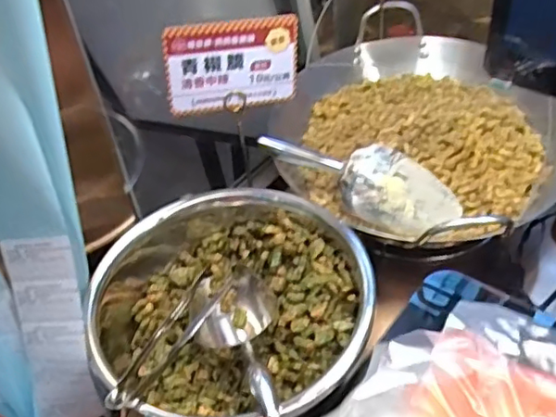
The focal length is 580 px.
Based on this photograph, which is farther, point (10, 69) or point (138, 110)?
point (138, 110)

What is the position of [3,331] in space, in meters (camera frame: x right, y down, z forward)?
(-0.251, 0.112, 0.529)

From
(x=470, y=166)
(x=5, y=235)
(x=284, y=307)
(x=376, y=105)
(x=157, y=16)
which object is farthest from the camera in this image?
(x=157, y=16)

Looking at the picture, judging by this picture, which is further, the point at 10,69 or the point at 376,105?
the point at 376,105

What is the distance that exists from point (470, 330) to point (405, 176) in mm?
227

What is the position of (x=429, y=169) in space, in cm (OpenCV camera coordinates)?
(18.1, -4.7, 69.5)

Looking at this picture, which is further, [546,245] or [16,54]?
[546,245]

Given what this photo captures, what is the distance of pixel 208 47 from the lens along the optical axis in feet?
1.94

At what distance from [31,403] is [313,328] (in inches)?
11.24

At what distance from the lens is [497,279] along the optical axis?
693 millimetres

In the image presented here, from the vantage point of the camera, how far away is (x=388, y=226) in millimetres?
675

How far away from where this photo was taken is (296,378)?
568 millimetres

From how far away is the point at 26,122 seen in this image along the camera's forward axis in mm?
448

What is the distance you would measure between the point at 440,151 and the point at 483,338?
28.7 centimetres

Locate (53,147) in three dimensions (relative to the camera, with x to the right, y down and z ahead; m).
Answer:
(-0.180, -0.049, 0.466)

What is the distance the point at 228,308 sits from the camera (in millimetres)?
659

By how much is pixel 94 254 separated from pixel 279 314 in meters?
0.21

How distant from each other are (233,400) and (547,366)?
293 millimetres

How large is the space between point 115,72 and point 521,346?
813mm

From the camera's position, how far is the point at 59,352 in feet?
1.79

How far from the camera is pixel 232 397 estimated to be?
0.59 metres

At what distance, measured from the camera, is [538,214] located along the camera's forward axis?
612 mm

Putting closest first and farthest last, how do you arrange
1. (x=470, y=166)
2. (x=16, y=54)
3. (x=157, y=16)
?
1. (x=16, y=54)
2. (x=470, y=166)
3. (x=157, y=16)
